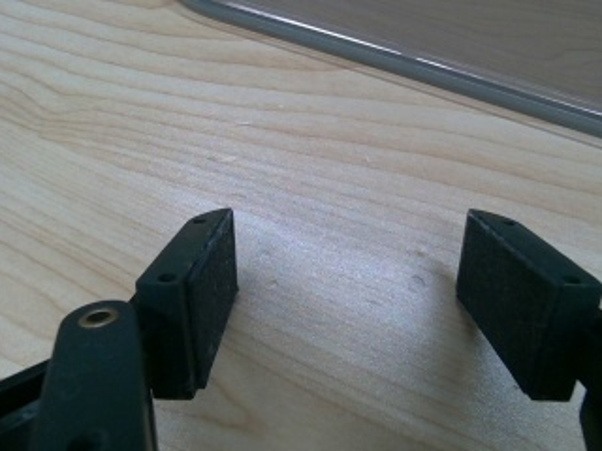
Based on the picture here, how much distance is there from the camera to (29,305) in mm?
107

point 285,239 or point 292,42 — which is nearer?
point 285,239

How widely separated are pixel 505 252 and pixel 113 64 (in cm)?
14.5

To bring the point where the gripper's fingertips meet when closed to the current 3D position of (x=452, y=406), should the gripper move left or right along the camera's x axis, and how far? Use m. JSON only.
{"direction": "right", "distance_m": 0.022}

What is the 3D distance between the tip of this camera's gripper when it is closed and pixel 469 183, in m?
0.043

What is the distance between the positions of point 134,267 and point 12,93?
87mm

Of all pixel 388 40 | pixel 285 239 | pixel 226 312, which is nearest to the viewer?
pixel 226 312

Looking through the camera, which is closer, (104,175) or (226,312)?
(226,312)

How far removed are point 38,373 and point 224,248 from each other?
0.037m

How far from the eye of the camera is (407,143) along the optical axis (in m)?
0.129

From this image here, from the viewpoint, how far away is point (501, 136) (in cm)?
13.0

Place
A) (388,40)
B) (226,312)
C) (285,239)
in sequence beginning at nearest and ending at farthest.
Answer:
(226,312) < (285,239) < (388,40)

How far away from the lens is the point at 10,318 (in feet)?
0.345

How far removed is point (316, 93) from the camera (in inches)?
5.55

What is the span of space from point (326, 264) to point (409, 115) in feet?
0.199

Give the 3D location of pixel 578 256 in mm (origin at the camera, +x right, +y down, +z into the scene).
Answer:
(76, 8, 108)

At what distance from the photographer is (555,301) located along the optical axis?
61 mm

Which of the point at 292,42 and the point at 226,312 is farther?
the point at 292,42

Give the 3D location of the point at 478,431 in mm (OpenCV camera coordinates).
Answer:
(40, 46, 89)

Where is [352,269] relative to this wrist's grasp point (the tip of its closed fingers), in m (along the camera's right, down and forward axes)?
(0.001, 0.005, -0.003)

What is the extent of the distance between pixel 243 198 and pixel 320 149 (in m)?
0.029

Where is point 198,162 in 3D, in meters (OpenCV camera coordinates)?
(-0.032, -0.019, 0.128)

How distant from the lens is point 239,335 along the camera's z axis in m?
0.101

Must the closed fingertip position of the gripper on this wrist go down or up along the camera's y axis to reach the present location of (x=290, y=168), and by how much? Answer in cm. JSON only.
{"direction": "up", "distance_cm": 2.4}

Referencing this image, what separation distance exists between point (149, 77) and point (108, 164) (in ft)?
0.128

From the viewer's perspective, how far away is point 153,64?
15.0 cm

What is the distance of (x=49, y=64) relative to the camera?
152mm
